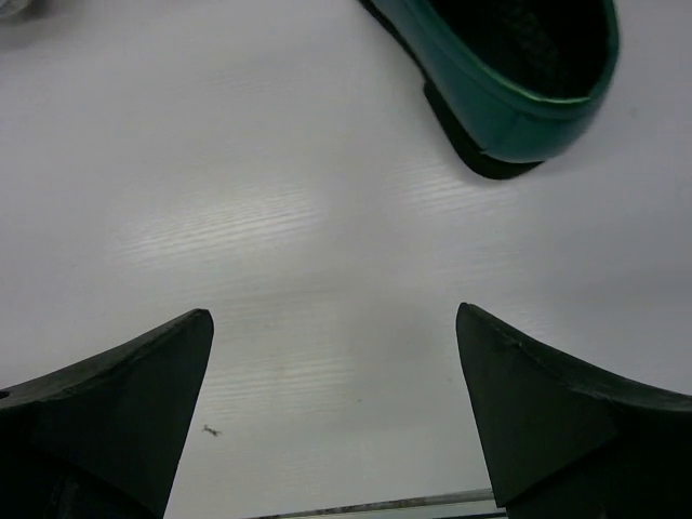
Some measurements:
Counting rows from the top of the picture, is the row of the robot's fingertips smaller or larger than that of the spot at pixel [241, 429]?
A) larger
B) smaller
B
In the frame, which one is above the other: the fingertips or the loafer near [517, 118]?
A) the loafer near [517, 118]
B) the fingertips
A
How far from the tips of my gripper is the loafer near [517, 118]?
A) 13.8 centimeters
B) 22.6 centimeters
A
